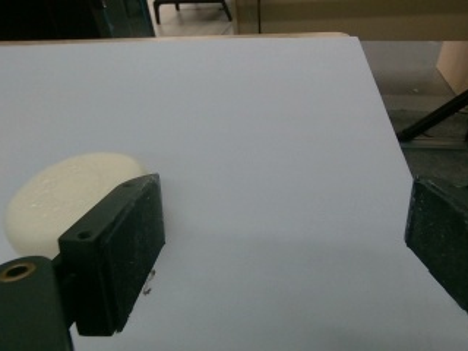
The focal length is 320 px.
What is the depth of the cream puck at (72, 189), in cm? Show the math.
Actual size ≈ 6.1 cm
Opposite edges: (12, 244), (114, 152)
Size in pixels = √((114 - 12)² + (244 - 152)²) = 137 px
Distance from the camera = focal length · actual size / size in pixels = 320 · 6.1 / 137 = 14.2 cm
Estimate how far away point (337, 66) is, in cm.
31.4
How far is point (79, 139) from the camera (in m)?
0.250
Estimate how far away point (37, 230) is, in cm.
12.9
